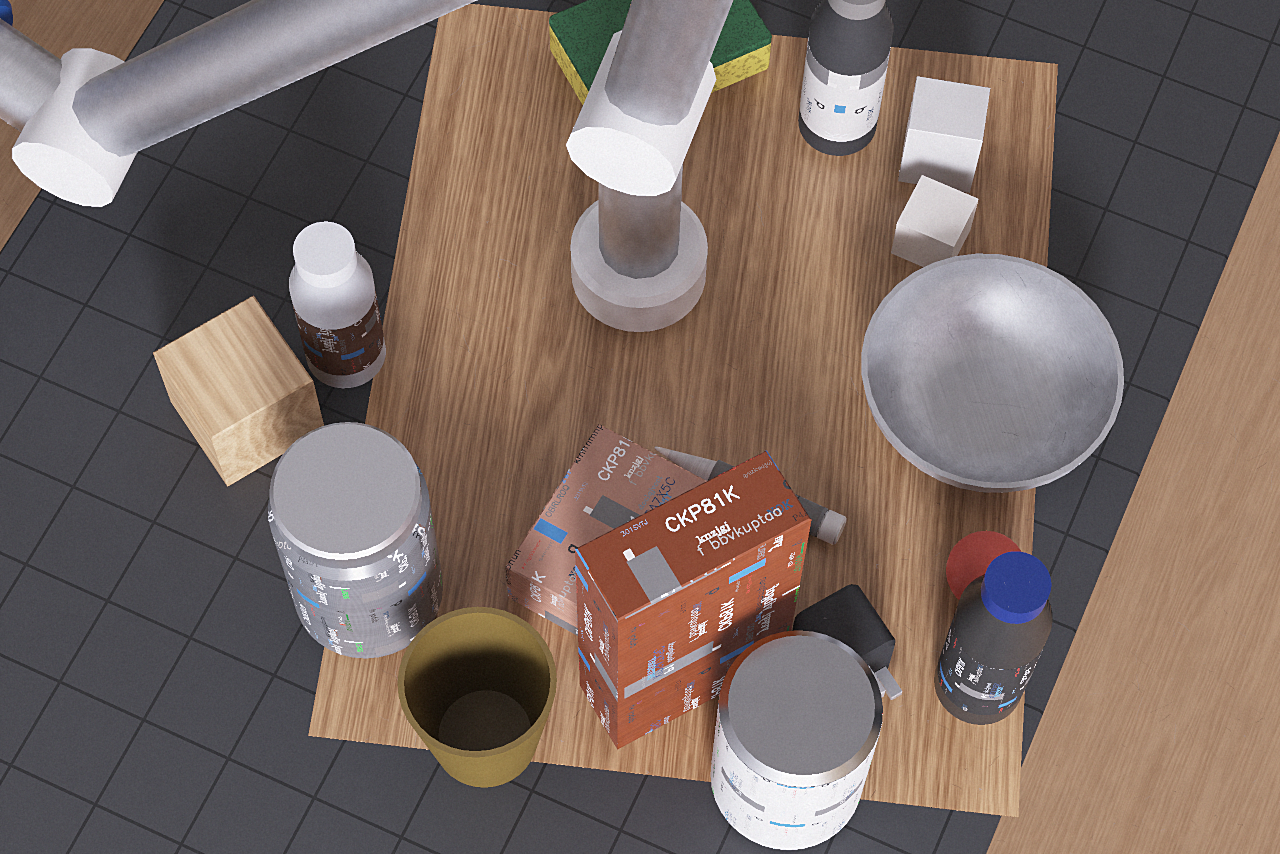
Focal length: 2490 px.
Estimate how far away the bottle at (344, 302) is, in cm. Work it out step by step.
Physical size ~ 4.1 cm
Edge pixels: (295, 312), (376, 296)
Apparent size = sqrt((376 - 295)**2 + (312 - 296)**2) = 83 px
Distance from the camera = focal length * physical size / apparent size = 2490 * 4.1 / 83 = 123.0 cm
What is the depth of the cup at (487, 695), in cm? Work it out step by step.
Physical size ~ 7.8 cm
Edge pixels: (432, 622), (532, 755)
Apparent size = sqrt((532 - 432)**2 + (755 - 622)**2) = 166 px
Distance from the camera = focal length * physical size / apparent size = 2490 * 7.8 / 166 = 117.0 cm
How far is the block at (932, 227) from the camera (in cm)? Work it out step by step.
Physical size ~ 4.5 cm
Edge pixels: (917, 264), (950, 187)
Apparent size = sqrt((950 - 917)**2 + (264 - 187)**2) = 84 px
Distance from the camera = focal length * physical size / apparent size = 2490 * 4.5 / 84 = 133.4 cm
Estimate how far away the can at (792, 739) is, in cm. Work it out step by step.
Physical size ~ 7.1 cm
Edge pixels: (716, 721), (871, 759)
Apparent size = sqrt((871 - 716)**2 + (759 - 721)**2) = 160 px
Distance from the camera = focal length * physical size / apparent size = 2490 * 7.1 / 160 = 110.5 cm
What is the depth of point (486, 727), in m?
1.223
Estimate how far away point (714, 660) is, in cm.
118.3
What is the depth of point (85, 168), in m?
1.241
